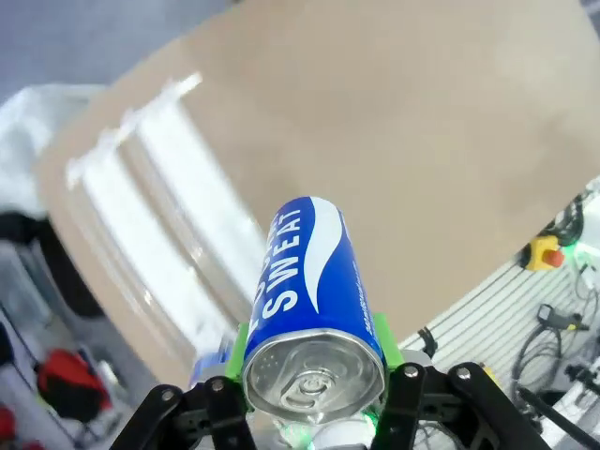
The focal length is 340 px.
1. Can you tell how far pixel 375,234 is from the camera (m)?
around 0.501 m
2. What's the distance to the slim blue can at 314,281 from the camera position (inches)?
around 5.1 in
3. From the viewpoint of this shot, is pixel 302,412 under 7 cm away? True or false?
false
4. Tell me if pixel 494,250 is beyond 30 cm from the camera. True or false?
true
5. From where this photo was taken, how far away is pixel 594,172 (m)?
around 0.534 m
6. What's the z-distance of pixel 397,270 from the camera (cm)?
around 51.4 cm
